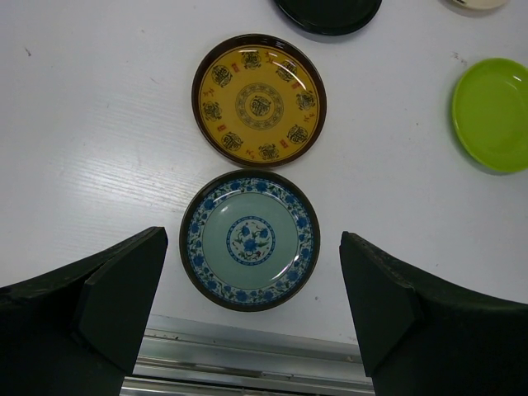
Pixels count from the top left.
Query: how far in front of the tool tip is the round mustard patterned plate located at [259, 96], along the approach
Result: Roughly 24.3 centimetres ahead of the tips.
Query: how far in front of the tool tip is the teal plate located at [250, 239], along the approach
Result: Roughly 11.1 centimetres ahead of the tips.
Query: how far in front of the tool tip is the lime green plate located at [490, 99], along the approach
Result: Roughly 29.6 centimetres ahead of the tips.
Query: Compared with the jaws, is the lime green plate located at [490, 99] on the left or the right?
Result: Right, that's it.
